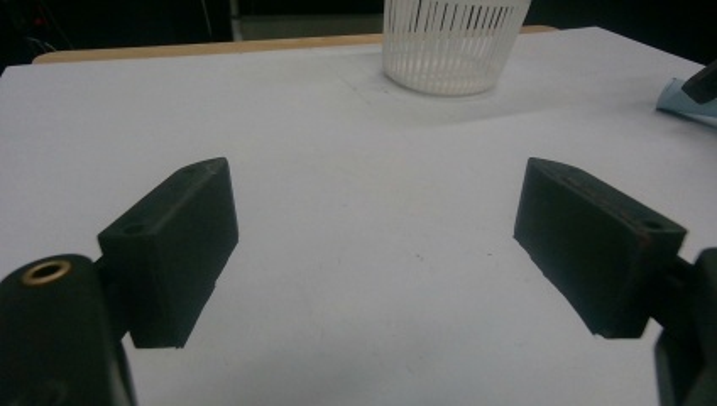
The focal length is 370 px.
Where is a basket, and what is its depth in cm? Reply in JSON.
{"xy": [448, 38], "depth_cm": 31.3}
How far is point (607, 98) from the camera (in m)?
0.39
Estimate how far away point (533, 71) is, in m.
0.43
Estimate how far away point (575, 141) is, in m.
0.31
